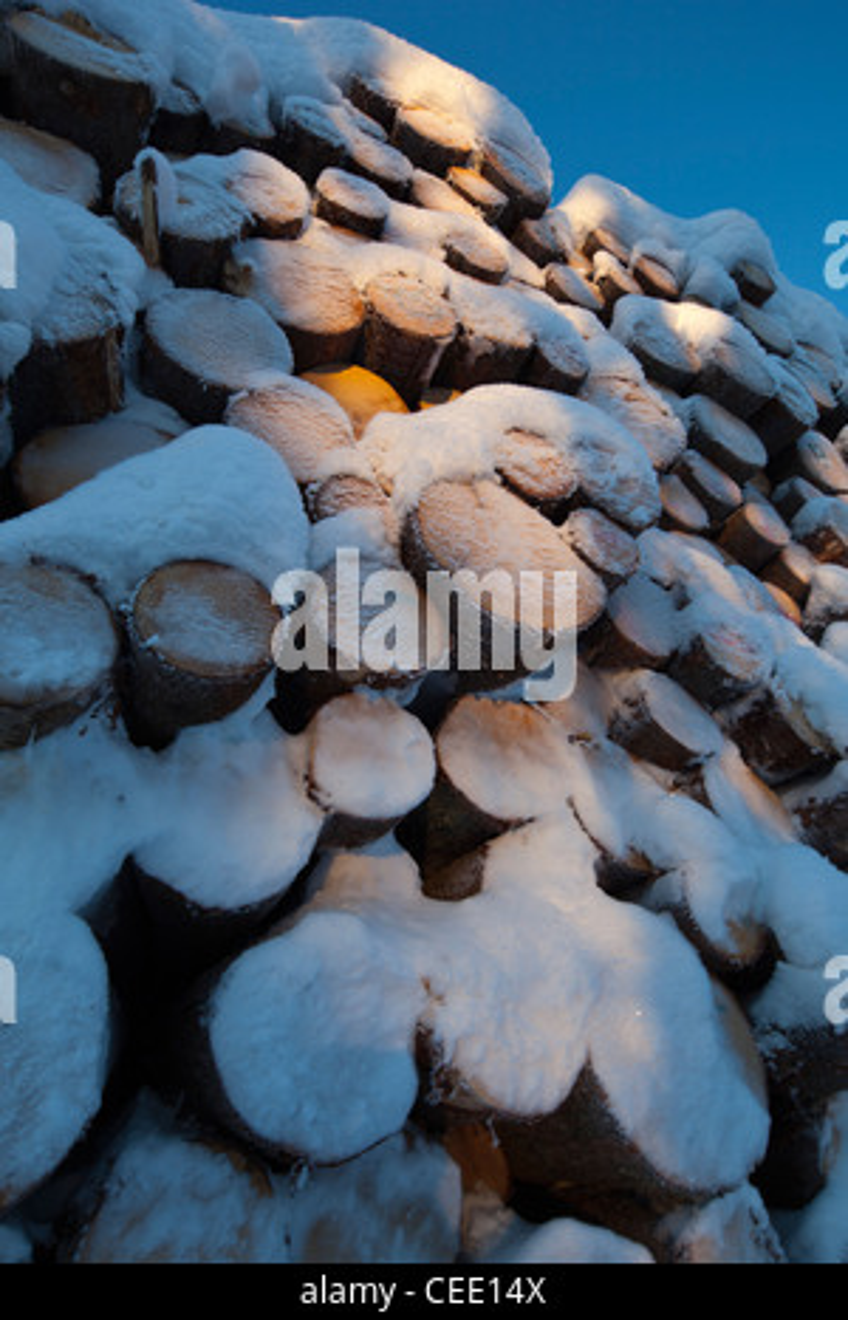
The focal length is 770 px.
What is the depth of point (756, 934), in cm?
140.1
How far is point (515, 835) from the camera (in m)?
1.329
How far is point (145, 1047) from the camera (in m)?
1.053
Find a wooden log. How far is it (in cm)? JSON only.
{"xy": [507, 552], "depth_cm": 134.0}
